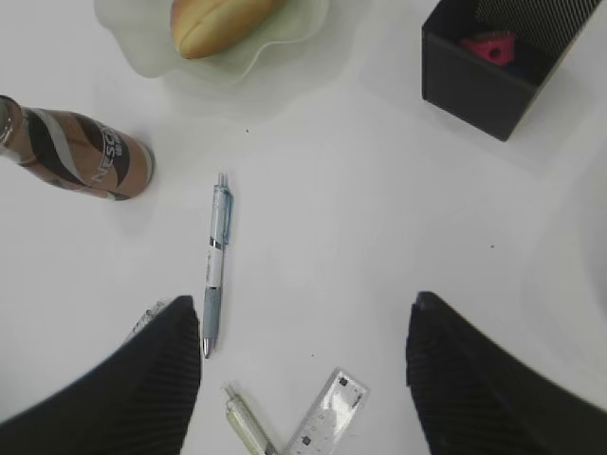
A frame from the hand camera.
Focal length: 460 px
- Does the pen holder seen at (489, 95) come before or after the image centre in a right-to-left scan?
= before
- Turning the picture 90 degrees clockwise into portrait, which half would hold the pen holder seen at (489, 95), the top or bottom?
= bottom
